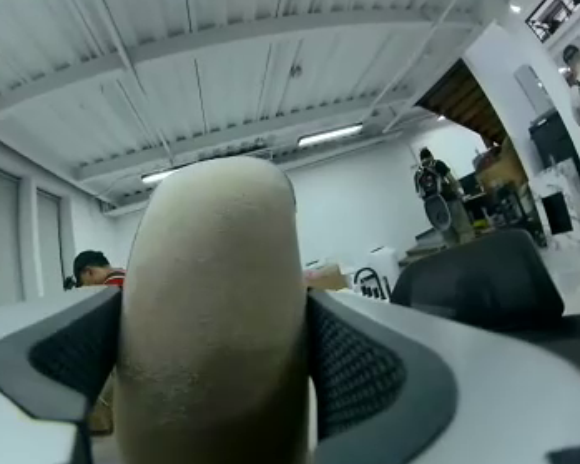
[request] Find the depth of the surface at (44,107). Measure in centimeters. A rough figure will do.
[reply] 137 cm
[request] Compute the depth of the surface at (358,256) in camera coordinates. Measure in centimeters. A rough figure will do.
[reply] 516 cm
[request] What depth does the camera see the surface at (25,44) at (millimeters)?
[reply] 763 mm
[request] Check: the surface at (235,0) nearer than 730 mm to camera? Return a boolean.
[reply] false
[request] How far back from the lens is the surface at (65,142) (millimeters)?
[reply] 2000 mm
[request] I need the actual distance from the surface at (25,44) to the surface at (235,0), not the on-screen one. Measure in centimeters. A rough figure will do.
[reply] 163 cm
